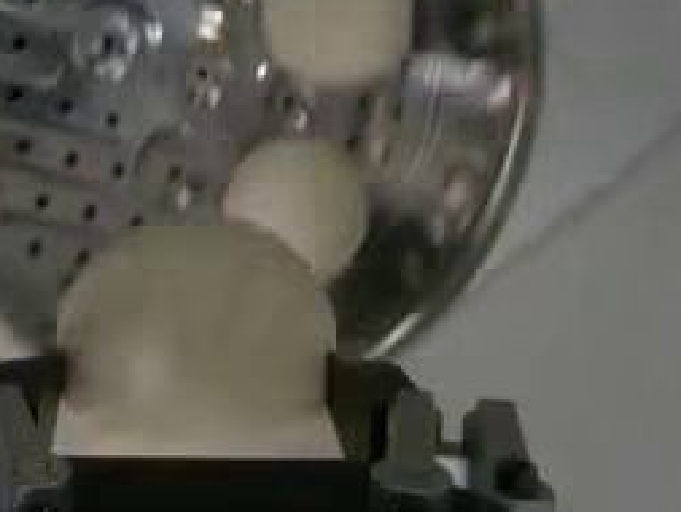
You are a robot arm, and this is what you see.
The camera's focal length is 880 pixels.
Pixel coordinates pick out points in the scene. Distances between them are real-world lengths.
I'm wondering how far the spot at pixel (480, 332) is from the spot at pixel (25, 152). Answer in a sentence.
The Euclidean distance from the spot at pixel (25, 152) to the spot at pixel (480, 332) measures 41.8 cm.

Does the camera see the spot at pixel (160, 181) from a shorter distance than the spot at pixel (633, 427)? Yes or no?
Yes.

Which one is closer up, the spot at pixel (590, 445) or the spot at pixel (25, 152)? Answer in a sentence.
Between the spot at pixel (25, 152) and the spot at pixel (590, 445), the nearer to the camera turns out to be the spot at pixel (25, 152).

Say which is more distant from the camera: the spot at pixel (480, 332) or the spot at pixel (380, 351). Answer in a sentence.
Measured from the camera, the farther of the spot at pixel (480, 332) and the spot at pixel (380, 351) is the spot at pixel (480, 332).

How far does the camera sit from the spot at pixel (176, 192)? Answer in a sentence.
Looking through the camera, the spot at pixel (176, 192) is about 43.2 cm away.

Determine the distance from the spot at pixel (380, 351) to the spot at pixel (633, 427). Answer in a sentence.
The direct distance between the spot at pixel (380, 351) and the spot at pixel (633, 427) works out to 23.2 cm.

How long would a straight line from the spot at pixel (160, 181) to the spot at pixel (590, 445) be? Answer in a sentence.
The spot at pixel (160, 181) and the spot at pixel (590, 445) sit about 32.1 cm from each other.

